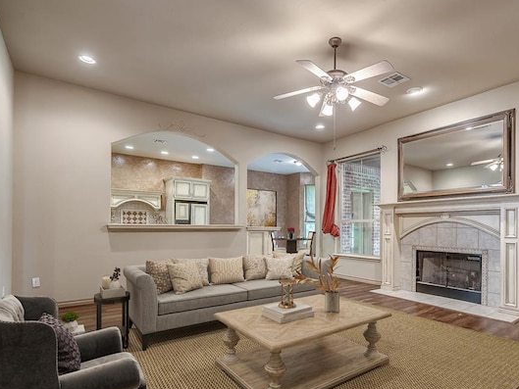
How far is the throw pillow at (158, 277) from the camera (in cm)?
325.8
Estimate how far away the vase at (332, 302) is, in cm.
251.6
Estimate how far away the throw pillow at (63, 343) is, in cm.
150.6
